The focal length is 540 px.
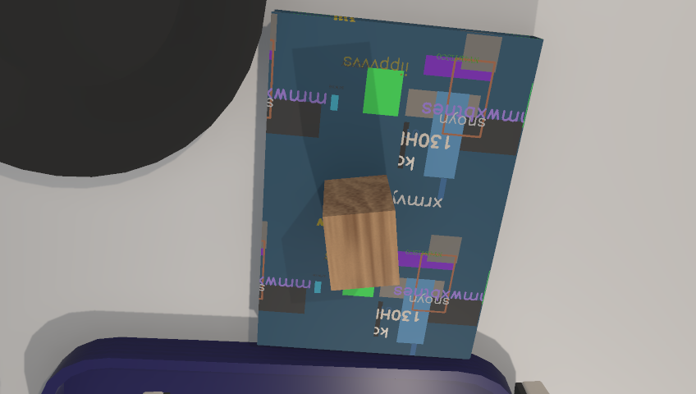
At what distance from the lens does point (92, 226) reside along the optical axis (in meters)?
0.317

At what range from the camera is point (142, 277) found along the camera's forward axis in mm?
331

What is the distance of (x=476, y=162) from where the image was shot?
28.9 cm

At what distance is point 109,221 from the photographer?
0.316 meters

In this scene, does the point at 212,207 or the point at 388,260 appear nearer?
the point at 388,260

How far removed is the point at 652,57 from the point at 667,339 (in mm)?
189

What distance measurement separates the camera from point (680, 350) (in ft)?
1.183

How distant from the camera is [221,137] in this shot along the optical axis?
0.976 ft

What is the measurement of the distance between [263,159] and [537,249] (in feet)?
0.568

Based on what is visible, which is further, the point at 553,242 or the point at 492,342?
the point at 492,342

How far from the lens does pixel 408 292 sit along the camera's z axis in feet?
1.049

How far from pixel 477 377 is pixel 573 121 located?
0.167 m

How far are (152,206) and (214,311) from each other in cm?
7.8

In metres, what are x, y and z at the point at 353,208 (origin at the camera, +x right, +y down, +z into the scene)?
(0.002, 0.006, 0.253)

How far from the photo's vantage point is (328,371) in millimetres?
335

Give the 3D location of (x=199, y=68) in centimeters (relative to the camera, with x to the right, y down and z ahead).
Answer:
(-7.4, -6.4, 27.0)

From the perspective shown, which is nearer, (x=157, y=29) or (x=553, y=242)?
(x=157, y=29)
